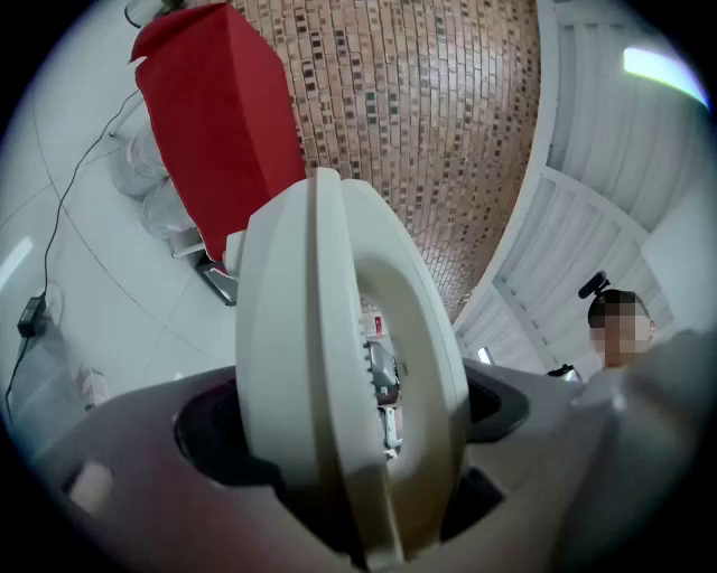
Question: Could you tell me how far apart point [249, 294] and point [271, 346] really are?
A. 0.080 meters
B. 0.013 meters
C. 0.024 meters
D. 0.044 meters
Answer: C.

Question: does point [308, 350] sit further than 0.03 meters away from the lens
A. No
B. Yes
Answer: B.

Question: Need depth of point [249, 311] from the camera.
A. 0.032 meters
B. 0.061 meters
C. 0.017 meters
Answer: B.

